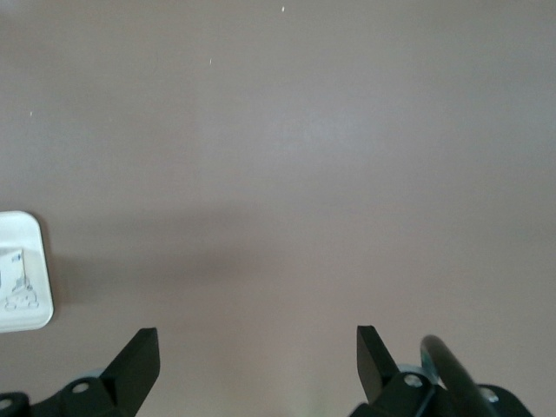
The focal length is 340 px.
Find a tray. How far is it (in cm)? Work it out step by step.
Location: (23, 304)
Endpoints: (26, 213), (26, 330)
Size in the image = 330 − 213 = 117 px
Physical size ≈ 22.4 cm
Distance from the camera = focal length × physical size ÷ size in the image = 340 × 22.4 ÷ 117 = 65.1 cm
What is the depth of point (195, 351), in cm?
66.0
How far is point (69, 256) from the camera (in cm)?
62.0
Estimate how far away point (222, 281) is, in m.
0.645
